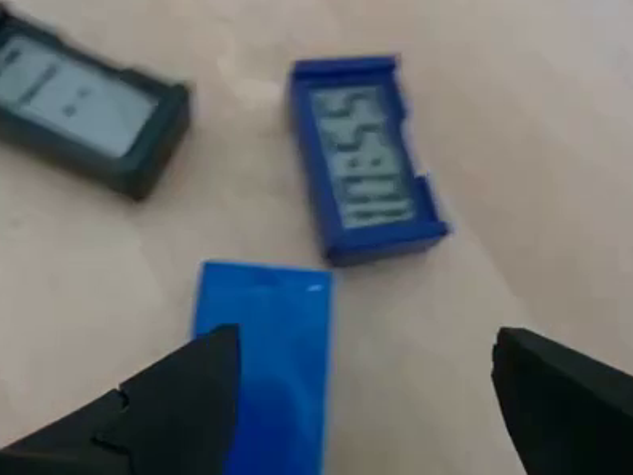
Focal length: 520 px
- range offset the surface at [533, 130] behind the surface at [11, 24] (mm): 35
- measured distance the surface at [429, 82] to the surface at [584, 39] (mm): 72
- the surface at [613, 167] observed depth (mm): 181
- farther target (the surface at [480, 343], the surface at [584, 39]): surface at [584, 39]
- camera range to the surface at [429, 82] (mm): 180
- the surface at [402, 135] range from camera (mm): 153
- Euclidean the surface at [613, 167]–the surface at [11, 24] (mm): 197
